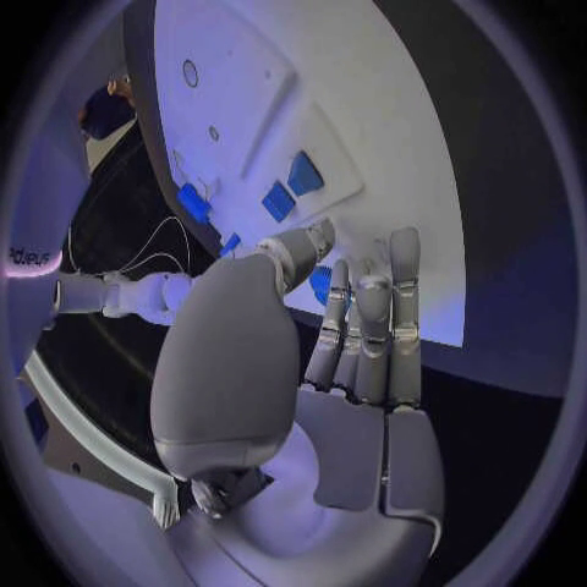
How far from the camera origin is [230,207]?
8.63 inches

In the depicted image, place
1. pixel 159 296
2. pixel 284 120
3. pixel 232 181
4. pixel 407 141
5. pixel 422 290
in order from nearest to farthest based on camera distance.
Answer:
pixel 407 141
pixel 284 120
pixel 422 290
pixel 232 181
pixel 159 296

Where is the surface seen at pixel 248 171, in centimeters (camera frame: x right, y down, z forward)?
(-4.5, -9.7, 14.2)

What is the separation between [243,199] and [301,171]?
11.5 centimetres

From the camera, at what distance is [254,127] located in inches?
3.69

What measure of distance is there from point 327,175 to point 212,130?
4.63 inches

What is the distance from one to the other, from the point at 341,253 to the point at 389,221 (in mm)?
59

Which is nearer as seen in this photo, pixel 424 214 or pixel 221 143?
pixel 424 214

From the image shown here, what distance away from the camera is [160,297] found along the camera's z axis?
1.104ft

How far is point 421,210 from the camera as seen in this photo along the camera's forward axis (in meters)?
0.076

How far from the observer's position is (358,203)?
103 millimetres

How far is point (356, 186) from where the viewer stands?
0.300 feet

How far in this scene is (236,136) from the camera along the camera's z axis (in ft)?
0.354

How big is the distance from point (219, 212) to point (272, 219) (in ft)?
0.465

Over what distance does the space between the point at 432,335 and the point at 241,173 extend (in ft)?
0.800

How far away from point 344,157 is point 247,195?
0.124m

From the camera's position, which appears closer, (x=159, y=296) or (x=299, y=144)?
(x=299, y=144)

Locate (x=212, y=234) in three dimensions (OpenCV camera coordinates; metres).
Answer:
(-0.224, -0.132, 0.406)

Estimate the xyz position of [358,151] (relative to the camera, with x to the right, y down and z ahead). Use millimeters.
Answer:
(37, -66, 76)

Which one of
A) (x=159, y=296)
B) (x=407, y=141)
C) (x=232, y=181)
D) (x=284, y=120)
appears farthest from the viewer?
(x=159, y=296)

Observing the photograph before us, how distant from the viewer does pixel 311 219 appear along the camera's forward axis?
0.470 ft

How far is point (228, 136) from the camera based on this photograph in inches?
4.40

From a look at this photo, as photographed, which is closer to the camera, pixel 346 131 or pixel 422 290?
pixel 346 131
